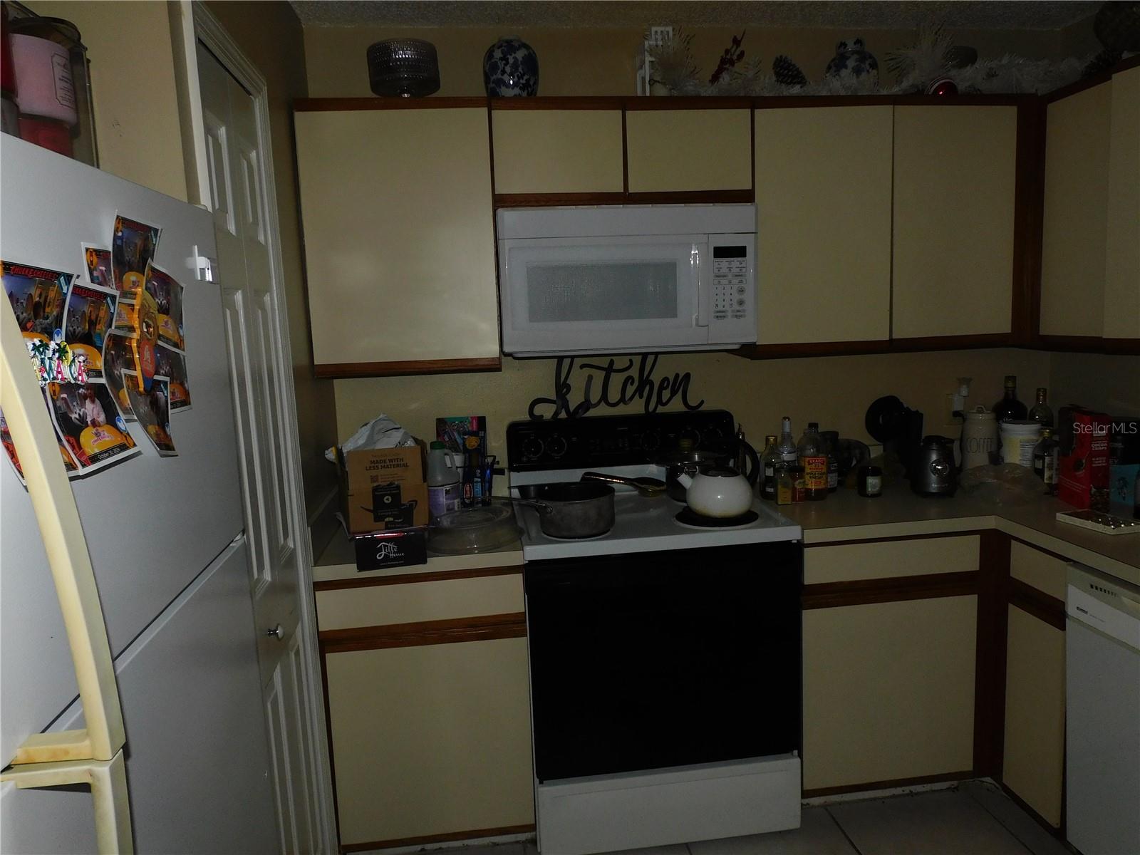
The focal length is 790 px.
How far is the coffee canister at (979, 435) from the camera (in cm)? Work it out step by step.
Opposite edges: (979, 406), (979, 467)
Physical size: about 21.0 cm
Size in pixels = 467 - 406 = 61 px
Distance from the camera = focal length * physical size / size in pixels = 790 * 21.0 / 61 = 272.0 cm
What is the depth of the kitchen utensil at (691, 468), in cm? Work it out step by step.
Opposite edges: (670, 498), (723, 455)
Physical size: about 22.4 cm
Size in pixels = sqrt((723 - 670)^2 + (498 - 455)^2) = 68 px
Distance from the camera = focal length * physical size / size in pixels = 790 * 22.4 / 68 = 260.2 cm
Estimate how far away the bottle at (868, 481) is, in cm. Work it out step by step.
Opposite edges: (870, 465), (870, 498)
Physical size: about 10.5 cm
Size in pixels = 498 - 465 = 33 px
Distance from the camera = focal length * physical size / size in pixels = 790 * 10.5 / 33 = 251.4 cm
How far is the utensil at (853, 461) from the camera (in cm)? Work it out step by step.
Opposite edges: (843, 438), (843, 479)
Physical size: about 14.0 cm
Size in pixels = 479 - 438 = 41 px
Distance from the camera = focal length * physical size / size in pixels = 790 * 14.0 / 41 = 269.8 cm
